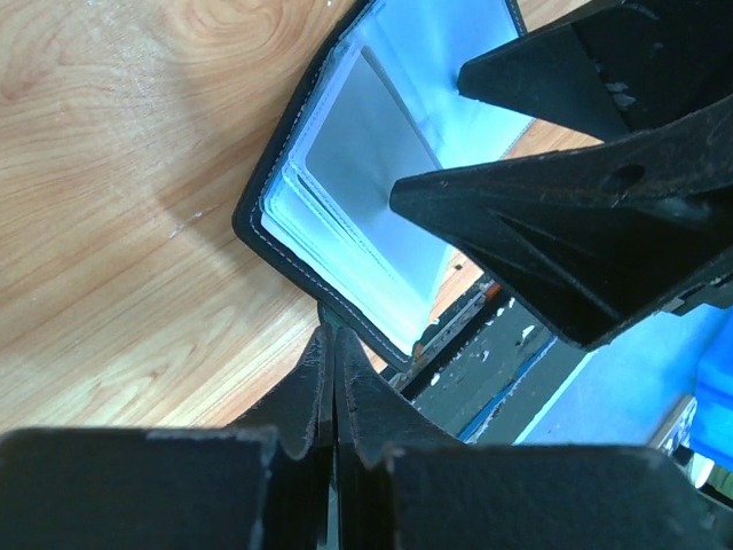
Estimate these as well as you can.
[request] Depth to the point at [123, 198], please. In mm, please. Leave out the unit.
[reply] 139
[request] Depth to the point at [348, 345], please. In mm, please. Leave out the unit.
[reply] 125
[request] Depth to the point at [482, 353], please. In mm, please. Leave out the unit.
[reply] 297
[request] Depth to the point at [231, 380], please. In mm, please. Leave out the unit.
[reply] 184
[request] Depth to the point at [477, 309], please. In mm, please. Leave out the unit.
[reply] 290
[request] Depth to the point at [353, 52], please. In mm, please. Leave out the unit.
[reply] 162
